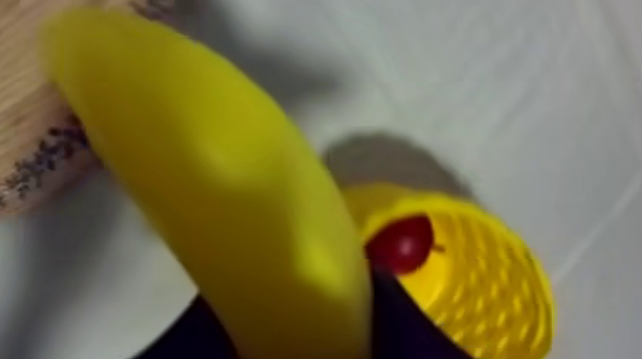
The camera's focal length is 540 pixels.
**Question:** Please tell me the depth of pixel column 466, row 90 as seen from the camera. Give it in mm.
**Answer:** 363 mm

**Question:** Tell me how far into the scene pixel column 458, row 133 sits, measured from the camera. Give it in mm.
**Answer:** 369 mm

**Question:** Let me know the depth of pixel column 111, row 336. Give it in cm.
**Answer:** 32.7 cm

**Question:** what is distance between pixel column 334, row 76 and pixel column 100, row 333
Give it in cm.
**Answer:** 22.6 cm

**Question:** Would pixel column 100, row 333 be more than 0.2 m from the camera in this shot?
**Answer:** yes

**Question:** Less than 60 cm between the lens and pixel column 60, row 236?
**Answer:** yes

